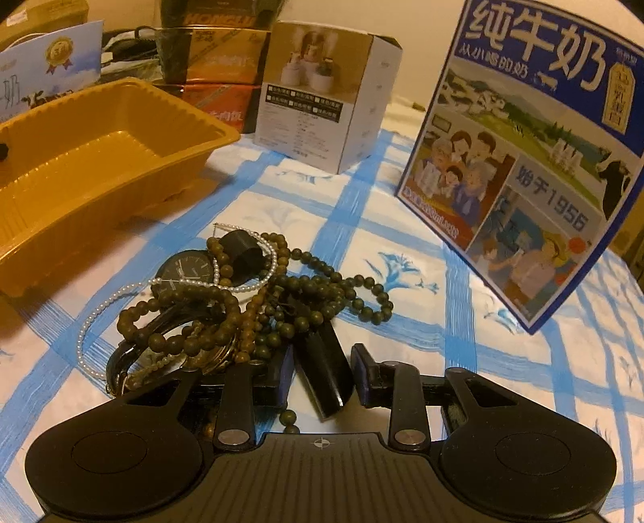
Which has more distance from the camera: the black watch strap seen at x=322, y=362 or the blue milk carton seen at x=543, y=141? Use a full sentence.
Between the blue milk carton seen at x=543, y=141 and the black watch strap seen at x=322, y=362, the more distant from the lens is the blue milk carton.
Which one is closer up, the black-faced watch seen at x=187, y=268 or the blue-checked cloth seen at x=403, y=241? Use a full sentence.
Of the two, the black-faced watch seen at x=187, y=268 and the blue-checked cloth seen at x=403, y=241, the one nearest the camera is the black-faced watch.
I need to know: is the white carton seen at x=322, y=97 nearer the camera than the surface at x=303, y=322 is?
No.
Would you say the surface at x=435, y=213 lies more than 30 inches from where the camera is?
No.
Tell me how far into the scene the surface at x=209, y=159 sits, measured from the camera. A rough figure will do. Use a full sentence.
From where the picture was taken, the surface at x=209, y=159 is about 13 inches away.
